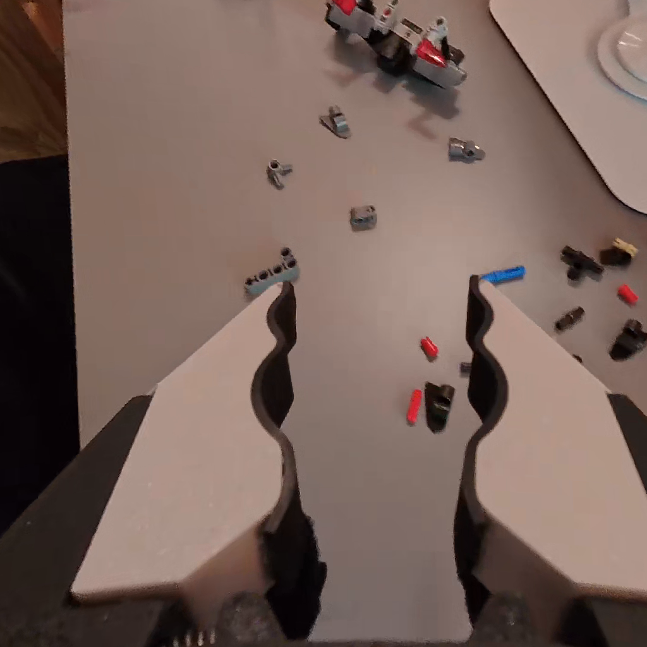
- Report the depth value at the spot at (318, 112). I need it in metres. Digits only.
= 0.335
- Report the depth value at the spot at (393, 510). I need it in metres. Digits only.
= 0.220
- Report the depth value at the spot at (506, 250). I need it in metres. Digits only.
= 0.273
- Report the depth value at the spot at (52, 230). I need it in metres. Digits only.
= 0.362
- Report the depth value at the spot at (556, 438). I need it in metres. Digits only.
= 0.078
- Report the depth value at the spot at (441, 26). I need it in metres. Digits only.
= 0.293
